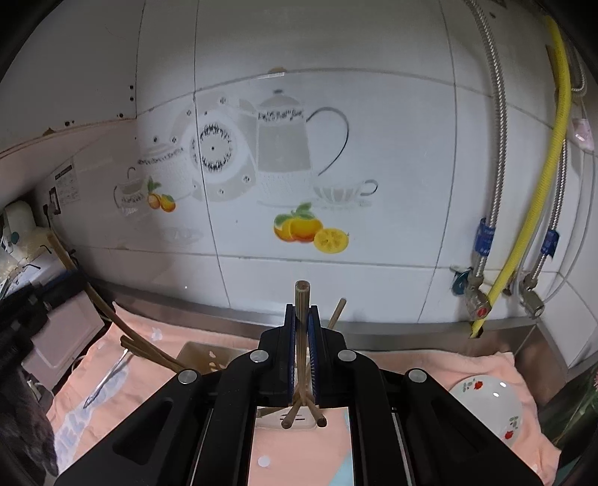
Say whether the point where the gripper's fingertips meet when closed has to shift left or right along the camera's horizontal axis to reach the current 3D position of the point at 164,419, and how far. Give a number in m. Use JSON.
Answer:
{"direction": "left", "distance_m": 0.041}

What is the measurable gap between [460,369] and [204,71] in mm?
621

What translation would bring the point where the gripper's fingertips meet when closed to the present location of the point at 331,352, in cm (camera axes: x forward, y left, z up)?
(-4.6, -1.2, -0.2)

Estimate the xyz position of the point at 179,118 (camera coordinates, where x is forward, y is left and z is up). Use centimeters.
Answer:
(24.8, 16.5, 18.9)

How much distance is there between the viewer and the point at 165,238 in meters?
0.353

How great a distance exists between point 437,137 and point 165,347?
2.003ft

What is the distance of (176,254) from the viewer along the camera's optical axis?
365 millimetres

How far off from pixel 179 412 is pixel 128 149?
1.348 feet

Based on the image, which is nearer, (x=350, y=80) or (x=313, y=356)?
(x=313, y=356)

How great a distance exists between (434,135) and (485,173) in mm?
88

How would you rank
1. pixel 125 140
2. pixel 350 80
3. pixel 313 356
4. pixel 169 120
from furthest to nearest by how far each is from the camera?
1. pixel 125 140
2. pixel 169 120
3. pixel 350 80
4. pixel 313 356

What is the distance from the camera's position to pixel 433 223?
0.847ft

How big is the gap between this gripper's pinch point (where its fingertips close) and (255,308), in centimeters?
27.4

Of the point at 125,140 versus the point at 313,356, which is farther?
the point at 125,140

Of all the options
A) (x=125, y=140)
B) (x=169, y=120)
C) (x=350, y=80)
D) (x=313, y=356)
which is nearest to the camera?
(x=313, y=356)

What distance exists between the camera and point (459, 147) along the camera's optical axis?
8.05 inches

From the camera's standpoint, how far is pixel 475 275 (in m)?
0.244

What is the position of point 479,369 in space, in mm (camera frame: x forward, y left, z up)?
(288, -338, -215)

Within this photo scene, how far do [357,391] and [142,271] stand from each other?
0.497 meters

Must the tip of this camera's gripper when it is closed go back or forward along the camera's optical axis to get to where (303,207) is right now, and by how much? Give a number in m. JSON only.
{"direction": "forward", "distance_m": 0.155}

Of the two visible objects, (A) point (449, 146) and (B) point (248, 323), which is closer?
(A) point (449, 146)

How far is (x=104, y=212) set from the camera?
35.7 cm

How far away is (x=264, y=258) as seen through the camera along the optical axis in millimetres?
333

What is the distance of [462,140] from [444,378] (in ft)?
1.292

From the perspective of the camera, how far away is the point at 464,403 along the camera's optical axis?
0.865ft

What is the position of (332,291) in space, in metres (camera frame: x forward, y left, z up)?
(0.339, -0.052, -0.056)

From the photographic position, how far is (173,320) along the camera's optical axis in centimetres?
42.0
